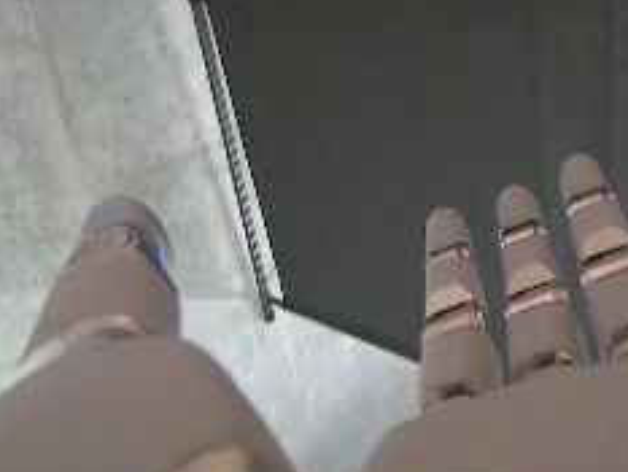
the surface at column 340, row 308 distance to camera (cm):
111.0
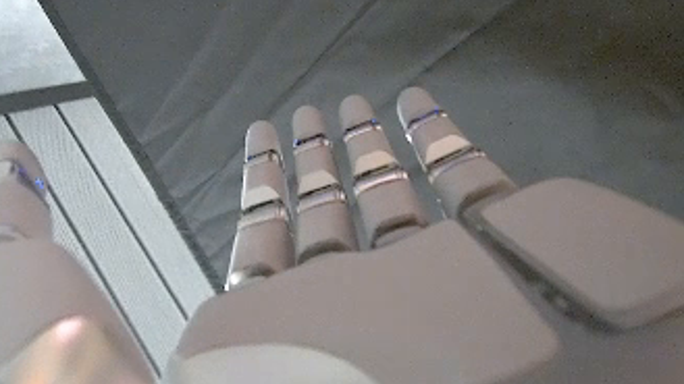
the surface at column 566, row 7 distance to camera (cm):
51.9
